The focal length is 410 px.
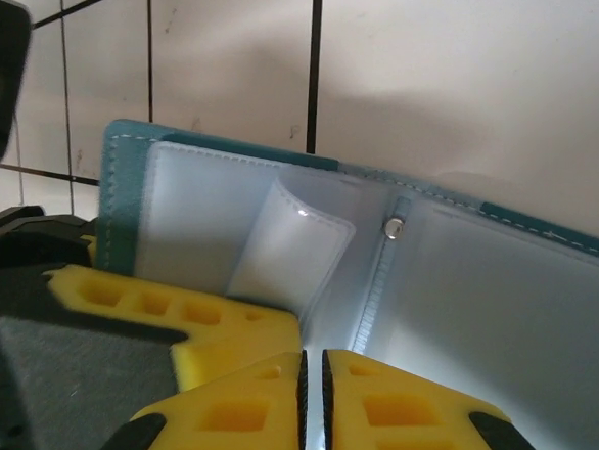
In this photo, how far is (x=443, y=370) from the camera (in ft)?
0.37

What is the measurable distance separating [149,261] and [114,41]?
16.0 cm

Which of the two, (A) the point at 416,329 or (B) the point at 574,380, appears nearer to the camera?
(B) the point at 574,380

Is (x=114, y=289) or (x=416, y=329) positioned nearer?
(x=114, y=289)

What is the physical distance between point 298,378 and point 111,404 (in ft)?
0.14

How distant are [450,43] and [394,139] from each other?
0.03 m

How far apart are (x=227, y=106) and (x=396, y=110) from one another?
7.3 centimetres

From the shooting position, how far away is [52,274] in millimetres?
95

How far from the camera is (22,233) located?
0.367 ft

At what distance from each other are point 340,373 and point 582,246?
61 millimetres

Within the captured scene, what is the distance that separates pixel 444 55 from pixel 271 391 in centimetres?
9.0

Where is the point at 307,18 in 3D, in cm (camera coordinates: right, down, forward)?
(0.3, -6.7, 13.0)

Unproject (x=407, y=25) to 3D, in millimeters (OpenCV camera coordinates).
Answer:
(29, -54, 109)

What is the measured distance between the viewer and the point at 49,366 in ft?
0.27

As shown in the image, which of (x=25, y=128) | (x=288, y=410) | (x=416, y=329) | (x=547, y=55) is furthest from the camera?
(x=25, y=128)

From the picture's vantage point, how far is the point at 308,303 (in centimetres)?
11.4

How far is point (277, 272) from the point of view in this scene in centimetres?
10.8

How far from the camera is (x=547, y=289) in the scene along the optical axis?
93 mm

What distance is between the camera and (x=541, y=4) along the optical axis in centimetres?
8.8

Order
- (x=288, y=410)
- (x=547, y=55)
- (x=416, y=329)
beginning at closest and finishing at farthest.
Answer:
(x=288, y=410)
(x=547, y=55)
(x=416, y=329)

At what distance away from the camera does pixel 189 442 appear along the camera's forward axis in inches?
2.27

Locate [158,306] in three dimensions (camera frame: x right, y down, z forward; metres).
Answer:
(-0.034, 0.019, 0.097)

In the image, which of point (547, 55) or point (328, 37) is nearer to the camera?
point (547, 55)
